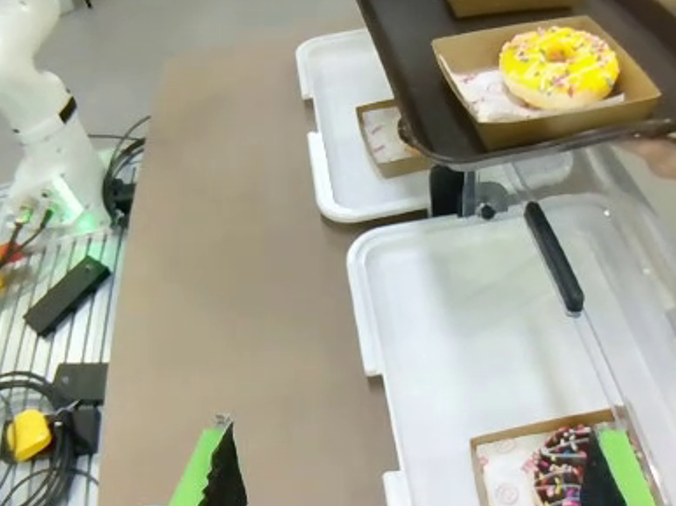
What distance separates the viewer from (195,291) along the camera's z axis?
69.5cm

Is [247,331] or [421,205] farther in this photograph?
[421,205]

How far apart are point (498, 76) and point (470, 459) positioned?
12.88 inches

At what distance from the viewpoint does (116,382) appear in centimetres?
62.7

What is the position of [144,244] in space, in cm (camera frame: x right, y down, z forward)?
(-24.1, -1.2, 76.4)

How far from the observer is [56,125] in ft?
3.105

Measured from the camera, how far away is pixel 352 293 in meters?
0.618

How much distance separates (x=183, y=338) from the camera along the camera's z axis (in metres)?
0.652

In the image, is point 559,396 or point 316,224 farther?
point 316,224

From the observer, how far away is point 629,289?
58.6 centimetres

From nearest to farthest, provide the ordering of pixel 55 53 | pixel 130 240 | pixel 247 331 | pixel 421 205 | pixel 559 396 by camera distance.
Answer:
pixel 559 396 → pixel 247 331 → pixel 421 205 → pixel 130 240 → pixel 55 53

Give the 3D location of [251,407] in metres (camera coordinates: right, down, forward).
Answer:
(-0.082, 0.144, 0.581)

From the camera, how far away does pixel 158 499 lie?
0.528m

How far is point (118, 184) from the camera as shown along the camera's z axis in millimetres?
1058

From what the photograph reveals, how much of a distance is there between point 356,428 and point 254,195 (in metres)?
0.356

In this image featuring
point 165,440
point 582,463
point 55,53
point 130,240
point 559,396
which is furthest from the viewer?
point 55,53

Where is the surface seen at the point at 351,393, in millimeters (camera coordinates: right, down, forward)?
(11, 129, 574)

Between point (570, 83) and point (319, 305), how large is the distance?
13.15 inches

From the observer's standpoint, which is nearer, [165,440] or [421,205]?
[165,440]

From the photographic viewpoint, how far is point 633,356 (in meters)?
0.538

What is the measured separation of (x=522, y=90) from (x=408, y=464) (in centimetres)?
31.8

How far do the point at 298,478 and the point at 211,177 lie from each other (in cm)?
45.1

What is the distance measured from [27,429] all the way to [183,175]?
1.309 feet
